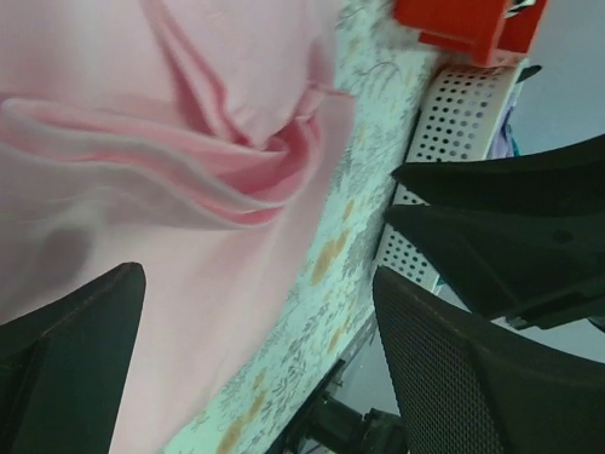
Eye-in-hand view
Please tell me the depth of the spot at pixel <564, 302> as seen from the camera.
Maybe 25 centimeters.
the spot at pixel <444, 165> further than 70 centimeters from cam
Nope.
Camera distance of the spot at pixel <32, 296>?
Close to 14 centimeters.
